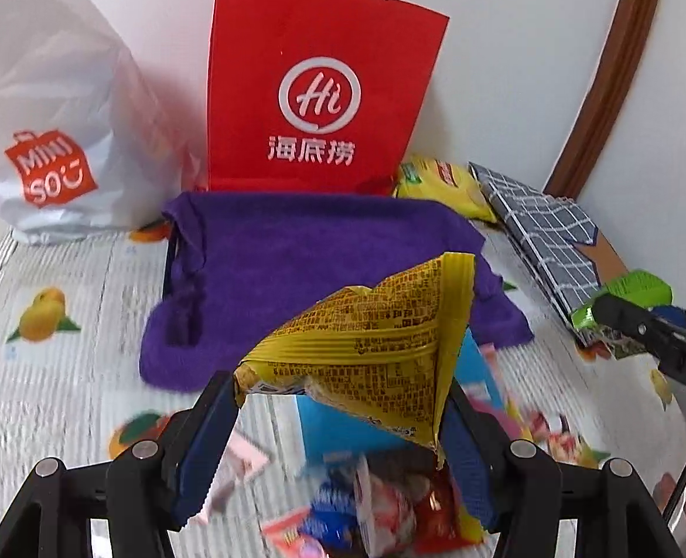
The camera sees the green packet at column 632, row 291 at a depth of 17.2cm.
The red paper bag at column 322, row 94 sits 33.3cm from the camera.
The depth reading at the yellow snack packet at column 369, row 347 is 10.0cm.
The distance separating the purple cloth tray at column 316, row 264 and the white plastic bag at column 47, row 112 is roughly 31.0cm.
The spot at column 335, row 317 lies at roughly 10.6cm from the camera.
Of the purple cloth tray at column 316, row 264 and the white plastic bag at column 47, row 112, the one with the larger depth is the purple cloth tray.
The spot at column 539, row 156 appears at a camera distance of 62.9cm.
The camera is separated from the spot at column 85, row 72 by 20.6cm.
